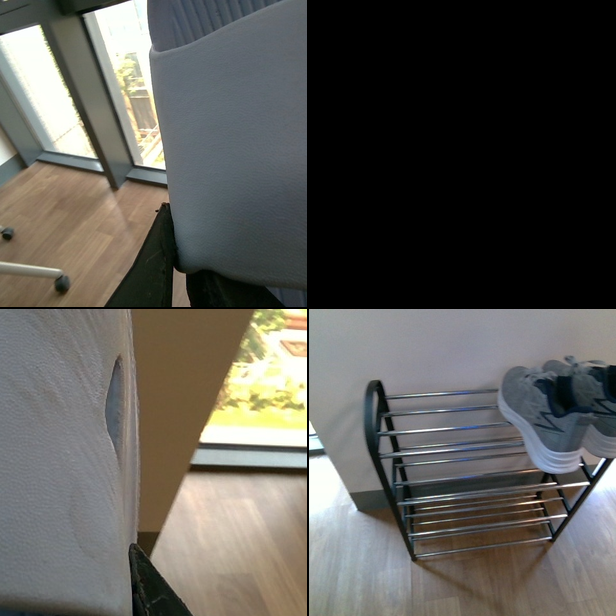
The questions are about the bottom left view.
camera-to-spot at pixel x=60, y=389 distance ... 7.4 cm
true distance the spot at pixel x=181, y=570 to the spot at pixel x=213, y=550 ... 10.1 cm
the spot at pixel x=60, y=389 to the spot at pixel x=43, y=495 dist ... 2.0 cm
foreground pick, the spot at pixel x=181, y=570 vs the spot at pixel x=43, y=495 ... the spot at pixel x=43, y=495
